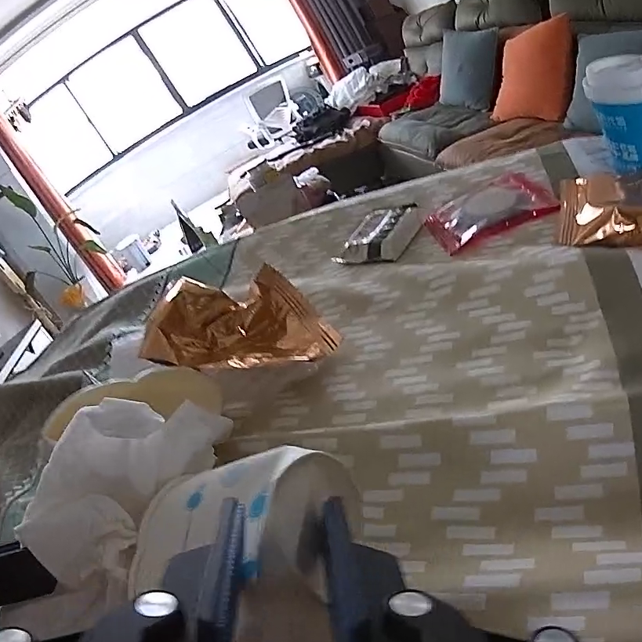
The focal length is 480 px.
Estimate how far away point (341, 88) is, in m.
2.62
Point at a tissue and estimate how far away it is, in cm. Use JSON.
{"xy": [81, 524], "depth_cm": 15.1}
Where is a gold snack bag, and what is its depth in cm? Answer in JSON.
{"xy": [638, 209], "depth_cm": 17.8}
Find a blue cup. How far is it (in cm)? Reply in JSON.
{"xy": [632, 117], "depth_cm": 18.3}
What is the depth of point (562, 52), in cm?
105.0
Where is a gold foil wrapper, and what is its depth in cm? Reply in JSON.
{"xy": [241, 328], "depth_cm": 25.2}
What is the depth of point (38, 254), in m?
3.03
